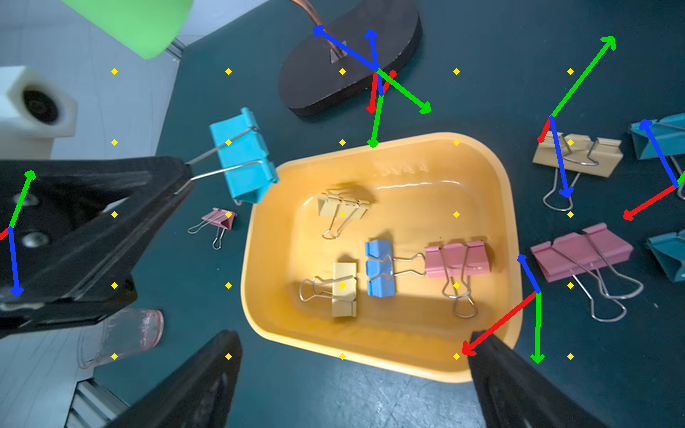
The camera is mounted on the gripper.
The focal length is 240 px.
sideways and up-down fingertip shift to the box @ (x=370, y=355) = right 1 inch, then down 3 inches
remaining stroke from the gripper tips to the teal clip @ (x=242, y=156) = 3 inches
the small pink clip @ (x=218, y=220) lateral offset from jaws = left 8 inches
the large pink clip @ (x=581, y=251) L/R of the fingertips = right
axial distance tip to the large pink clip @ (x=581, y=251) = 3 inches
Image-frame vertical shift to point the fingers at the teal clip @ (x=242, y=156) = up
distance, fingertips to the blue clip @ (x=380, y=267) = 6 inches
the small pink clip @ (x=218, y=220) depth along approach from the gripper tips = 11 inches
